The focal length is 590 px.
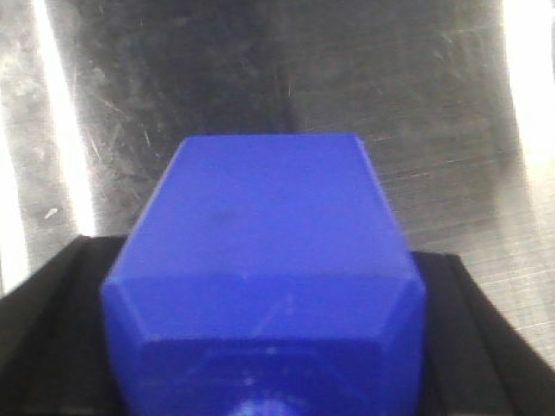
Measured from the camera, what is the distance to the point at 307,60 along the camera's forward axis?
0.290 metres

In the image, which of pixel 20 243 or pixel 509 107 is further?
pixel 509 107

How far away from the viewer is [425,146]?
0.946ft

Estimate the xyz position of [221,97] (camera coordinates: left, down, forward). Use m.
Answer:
(0.028, -0.055, 0.288)

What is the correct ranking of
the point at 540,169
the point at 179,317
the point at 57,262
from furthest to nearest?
the point at 540,169
the point at 57,262
the point at 179,317

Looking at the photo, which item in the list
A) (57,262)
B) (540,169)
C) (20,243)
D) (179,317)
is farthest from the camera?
(540,169)

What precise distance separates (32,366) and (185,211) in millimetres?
33

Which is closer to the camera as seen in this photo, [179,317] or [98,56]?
[179,317]

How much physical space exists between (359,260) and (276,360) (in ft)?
0.059

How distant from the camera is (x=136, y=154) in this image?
28.1 centimetres

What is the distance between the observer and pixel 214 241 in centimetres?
9.0

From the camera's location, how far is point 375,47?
0.967 ft

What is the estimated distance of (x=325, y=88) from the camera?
0.947 feet

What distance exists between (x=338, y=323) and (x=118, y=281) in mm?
29

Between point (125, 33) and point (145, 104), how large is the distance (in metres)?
0.039

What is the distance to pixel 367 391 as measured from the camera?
3.10 inches

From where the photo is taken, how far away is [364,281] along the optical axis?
7.9 cm

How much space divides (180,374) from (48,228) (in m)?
0.214

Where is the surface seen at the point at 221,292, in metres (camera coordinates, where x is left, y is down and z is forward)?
(0.007, 0.011, 0.079)

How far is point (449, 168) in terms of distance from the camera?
28.7 cm

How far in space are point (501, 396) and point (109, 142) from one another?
234 millimetres

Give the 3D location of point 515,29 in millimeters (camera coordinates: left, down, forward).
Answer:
(-121, -92, 304)
